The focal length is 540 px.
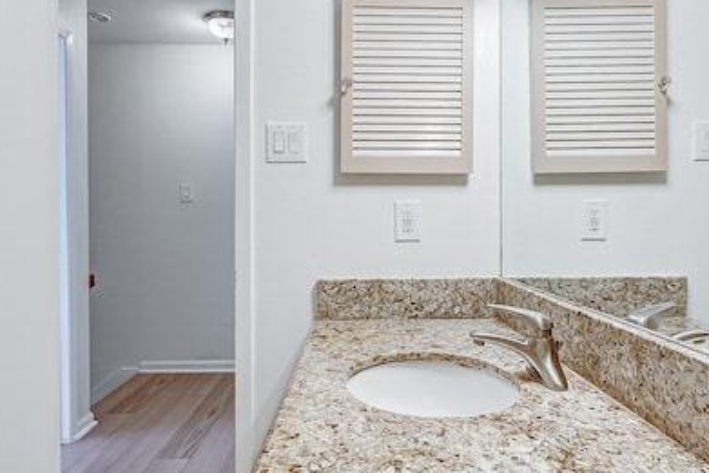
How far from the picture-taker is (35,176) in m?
1.50

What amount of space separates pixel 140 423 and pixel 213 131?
1.92 metres

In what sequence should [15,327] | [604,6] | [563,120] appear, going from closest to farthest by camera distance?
[604,6]
[563,120]
[15,327]

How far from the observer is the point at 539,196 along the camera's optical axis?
1.26 m

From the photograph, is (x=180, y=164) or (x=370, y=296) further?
(x=180, y=164)

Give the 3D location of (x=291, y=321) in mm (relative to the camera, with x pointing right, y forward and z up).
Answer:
(-178, 1521, -240)

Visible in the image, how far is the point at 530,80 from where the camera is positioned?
1321 mm

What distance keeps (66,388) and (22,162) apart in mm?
1587

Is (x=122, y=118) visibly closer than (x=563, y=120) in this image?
No

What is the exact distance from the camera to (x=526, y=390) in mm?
861

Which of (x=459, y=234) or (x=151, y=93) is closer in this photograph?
(x=459, y=234)

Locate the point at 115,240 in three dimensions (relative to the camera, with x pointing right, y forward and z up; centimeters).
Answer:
(-165, 374, -3)

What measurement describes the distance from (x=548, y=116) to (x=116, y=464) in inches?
89.6

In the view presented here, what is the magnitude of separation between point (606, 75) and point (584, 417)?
1.99ft

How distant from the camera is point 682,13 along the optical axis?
2.43 ft

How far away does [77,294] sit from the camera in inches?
107

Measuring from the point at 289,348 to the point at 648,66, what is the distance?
111cm

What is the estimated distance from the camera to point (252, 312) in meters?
1.51

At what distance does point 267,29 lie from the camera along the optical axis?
1.50 metres

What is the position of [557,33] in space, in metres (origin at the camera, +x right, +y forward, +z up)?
(0.45, 1.17, 0.45)

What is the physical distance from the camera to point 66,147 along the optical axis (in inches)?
106

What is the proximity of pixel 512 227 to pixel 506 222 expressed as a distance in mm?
50

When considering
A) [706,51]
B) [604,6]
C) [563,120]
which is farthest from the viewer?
[563,120]
